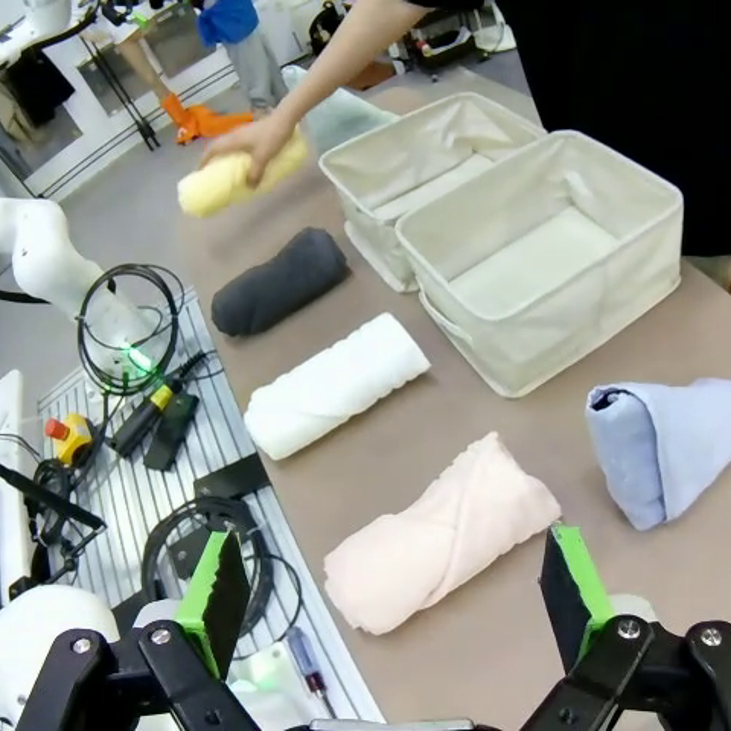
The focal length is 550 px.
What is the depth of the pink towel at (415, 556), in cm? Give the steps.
Physical size ≈ 20.8 cm
Edges: (341, 613), (524, 474)
Size in pixels = √((524 − 341)² + (613 − 474)²) = 230 px
Distance from the camera = focal length × physical size ÷ size in pixels = 550 × 20.8 ÷ 230 = 49.7 cm
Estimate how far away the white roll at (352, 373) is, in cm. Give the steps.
Physical size ≈ 21.6 cm
Edges: (251, 436), (411, 338)
Size in pixels = √((411 − 251)² + (436 − 338)²) = 188 px
Distance from the camera = focal length × physical size ÷ size in pixels = 550 × 21.6 ÷ 188 = 63.2 cm
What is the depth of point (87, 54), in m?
3.114
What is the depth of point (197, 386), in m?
0.997
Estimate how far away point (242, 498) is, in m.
0.815
